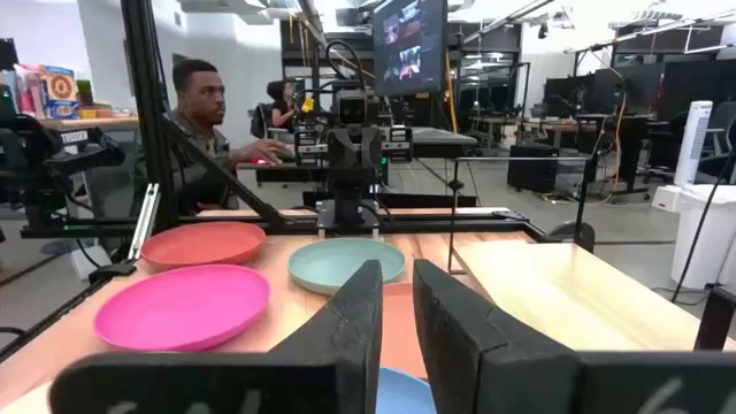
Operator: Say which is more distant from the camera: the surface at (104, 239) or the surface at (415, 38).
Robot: surface at (415, 38)
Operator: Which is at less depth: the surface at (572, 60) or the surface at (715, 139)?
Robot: surface at (715, 139)
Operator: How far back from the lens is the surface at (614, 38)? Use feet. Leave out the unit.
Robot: 15.0
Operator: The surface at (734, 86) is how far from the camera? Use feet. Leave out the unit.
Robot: 11.2
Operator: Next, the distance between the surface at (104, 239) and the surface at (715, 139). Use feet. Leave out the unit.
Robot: 15.8
